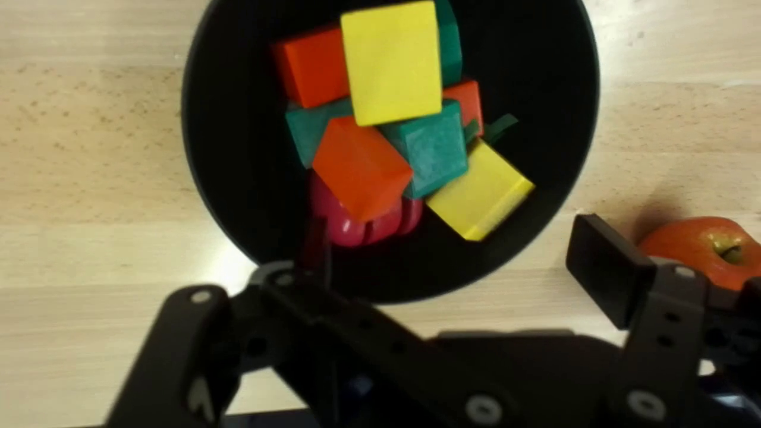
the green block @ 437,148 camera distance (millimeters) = 183
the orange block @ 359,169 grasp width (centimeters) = 4.2
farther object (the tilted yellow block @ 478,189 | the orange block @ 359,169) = tilted yellow block
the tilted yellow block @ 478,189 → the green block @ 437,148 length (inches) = 1.4
